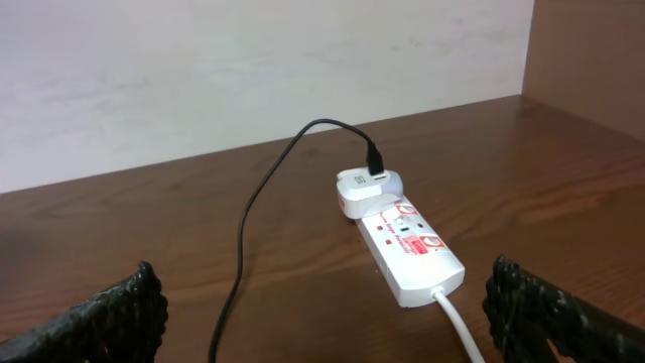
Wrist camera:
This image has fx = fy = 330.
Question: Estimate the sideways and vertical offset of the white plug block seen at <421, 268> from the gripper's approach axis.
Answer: Go 8.7 cm right and 11.5 cm down.

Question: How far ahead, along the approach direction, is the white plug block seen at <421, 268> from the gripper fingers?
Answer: 15.3 cm along the approach axis.

